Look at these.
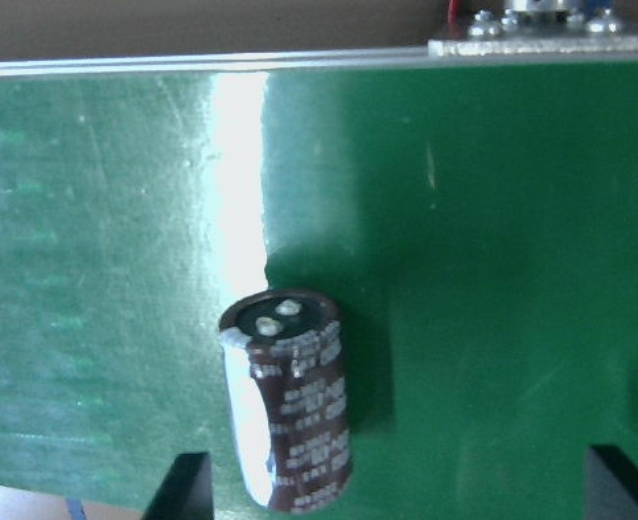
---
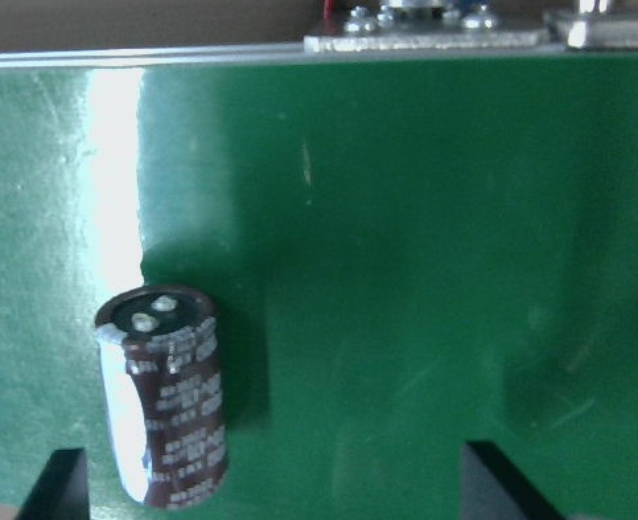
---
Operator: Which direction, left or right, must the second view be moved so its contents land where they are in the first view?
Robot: right
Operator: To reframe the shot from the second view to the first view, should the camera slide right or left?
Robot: left
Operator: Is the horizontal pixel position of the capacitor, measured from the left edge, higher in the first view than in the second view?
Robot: yes
